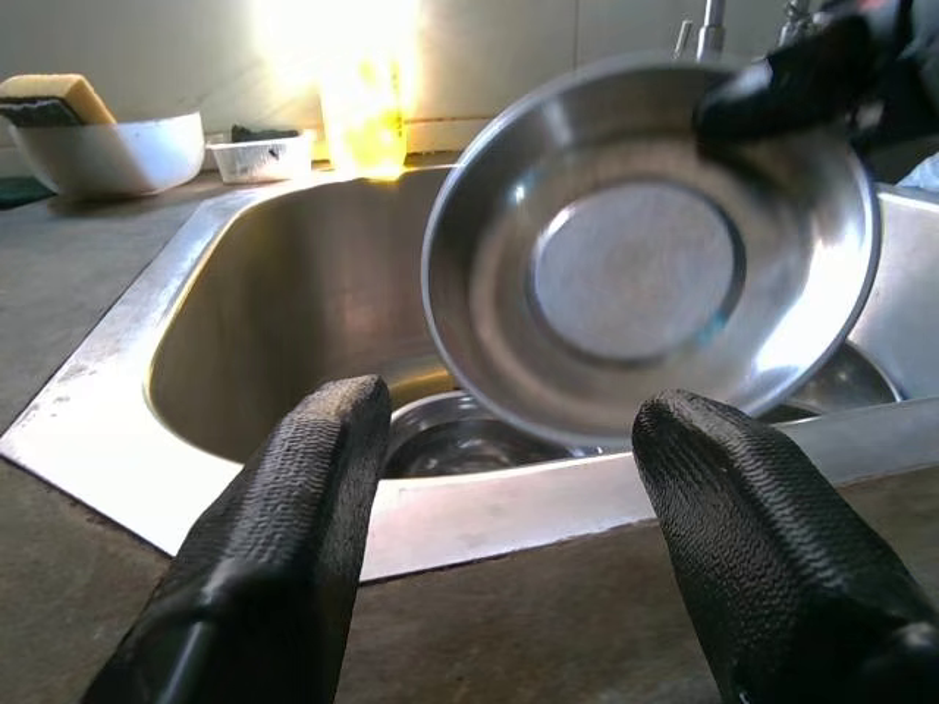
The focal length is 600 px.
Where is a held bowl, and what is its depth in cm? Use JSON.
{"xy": [646, 264], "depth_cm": 27.1}
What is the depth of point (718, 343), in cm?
25.9
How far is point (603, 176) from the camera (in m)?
0.276
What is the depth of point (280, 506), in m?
0.063
